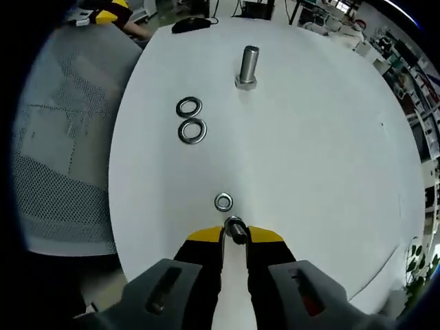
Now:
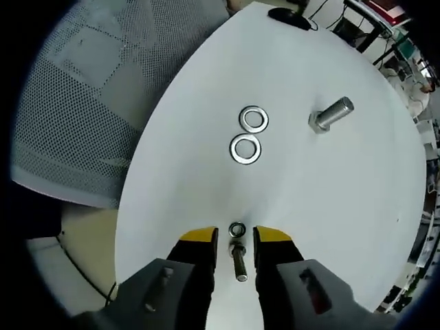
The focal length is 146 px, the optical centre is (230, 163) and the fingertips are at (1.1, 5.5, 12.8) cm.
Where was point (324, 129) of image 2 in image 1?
[252, 82]
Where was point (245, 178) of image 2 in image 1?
[204, 152]
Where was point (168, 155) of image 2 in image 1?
[136, 170]
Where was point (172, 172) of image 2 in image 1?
[144, 182]
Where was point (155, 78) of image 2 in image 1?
[104, 123]
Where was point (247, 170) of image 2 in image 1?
[202, 145]
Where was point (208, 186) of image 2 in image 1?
[177, 176]
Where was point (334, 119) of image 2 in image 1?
[252, 69]
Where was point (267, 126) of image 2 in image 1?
[202, 106]
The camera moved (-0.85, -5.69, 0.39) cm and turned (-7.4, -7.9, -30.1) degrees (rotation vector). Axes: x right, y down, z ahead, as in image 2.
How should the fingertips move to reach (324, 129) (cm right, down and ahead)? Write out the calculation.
Same point in image 1: (252, 82)
Lens distortion: too large to triangulate
Depth by eye: about 15.7 cm
Right of the camera: about 12.3 cm
Down from the camera: about -4.4 cm
Offset = (right, down, depth) - fingertips = (12.3, -4.4, 15.7) - (1.1, 5.5, 12.8) = (11.2, -9.9, 2.9) cm
Between the fingers? no
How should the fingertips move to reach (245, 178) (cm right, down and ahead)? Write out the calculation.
Same point in image 1: (204, 152)
Lens distortion: small
Without the rotation = (204, 152) rotated by (7.4, 7.9, 30.1) degrees = (237, 127)
Parallax in y = 127 - 178 = -51 px
Pixels from centre = 127 - 163 = -36 px
Depth = (focal length * move down - pixels from centre * move ahead) / parallax = (146 * (-5.69) - (-36) * 0.39) / (-51) = (-830.74 - (-14.04)) / (-51) = -816.7 / (-51) = 16.0 cm
Right of the camera = (x - centre x) * depth / focal length = (245 - 230) * 16.0 / 146 = 1.6 cm
Down from the camera = (y - centre y) * depth / focal length = (178 - 163) * 16.0 / 146 = 1.6 cm
Offset = (right, down, depth) - fingertips = (1.6, 1.6, 16.0) - (1.1, 5.5, 12.8) = (0.5, -3.9, 3.2) cm
Between the fingers? no
